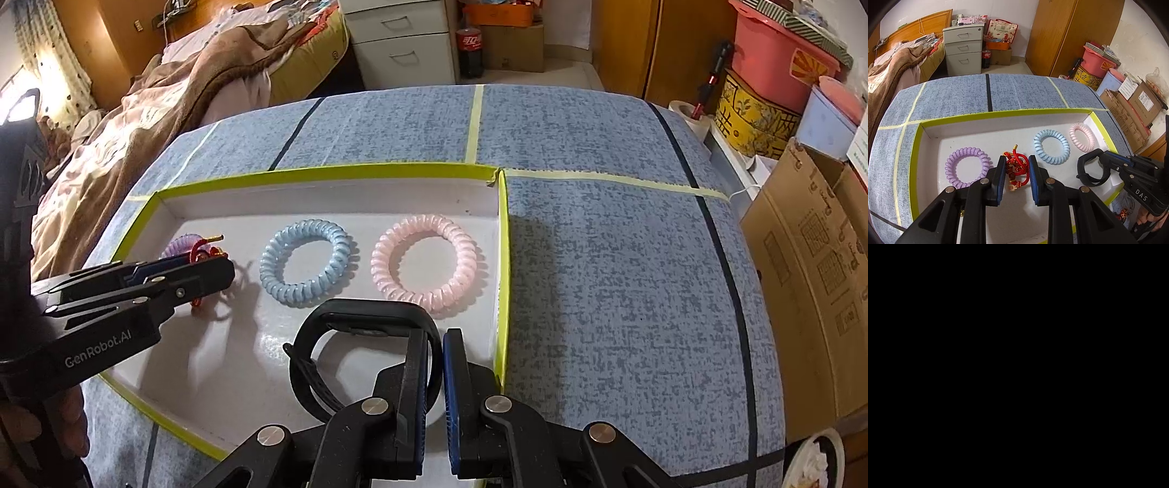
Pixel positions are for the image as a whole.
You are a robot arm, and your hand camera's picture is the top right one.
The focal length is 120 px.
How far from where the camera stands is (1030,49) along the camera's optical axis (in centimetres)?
123.6

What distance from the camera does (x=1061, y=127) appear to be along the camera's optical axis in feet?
0.591

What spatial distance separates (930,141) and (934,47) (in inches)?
44.75

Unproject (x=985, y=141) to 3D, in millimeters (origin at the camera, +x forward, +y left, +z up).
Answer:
(143, 40, -15)

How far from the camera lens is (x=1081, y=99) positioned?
249mm

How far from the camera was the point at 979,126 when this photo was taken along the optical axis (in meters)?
0.139

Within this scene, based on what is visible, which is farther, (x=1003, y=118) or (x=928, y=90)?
(x=928, y=90)

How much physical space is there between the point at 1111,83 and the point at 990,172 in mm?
1003

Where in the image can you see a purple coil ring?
[967, 167]

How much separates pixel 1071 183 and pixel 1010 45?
5.117 feet

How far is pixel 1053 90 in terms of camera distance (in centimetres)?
24.2

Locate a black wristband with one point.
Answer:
(1091, 169)

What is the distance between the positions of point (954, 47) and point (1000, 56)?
1.944 ft

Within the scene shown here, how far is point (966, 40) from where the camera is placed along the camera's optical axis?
29.61 inches

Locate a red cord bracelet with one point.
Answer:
(1017,166)

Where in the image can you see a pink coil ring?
(1081, 137)

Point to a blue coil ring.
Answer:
[1051, 146]

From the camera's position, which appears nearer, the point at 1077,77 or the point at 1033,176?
the point at 1033,176

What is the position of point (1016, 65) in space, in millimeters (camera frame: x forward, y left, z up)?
(1396, 10, 864)

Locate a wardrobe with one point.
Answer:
(1071, 33)

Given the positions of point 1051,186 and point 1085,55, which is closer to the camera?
point 1051,186

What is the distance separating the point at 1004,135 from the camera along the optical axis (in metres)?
0.153

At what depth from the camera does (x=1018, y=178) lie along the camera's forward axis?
0.392 ft
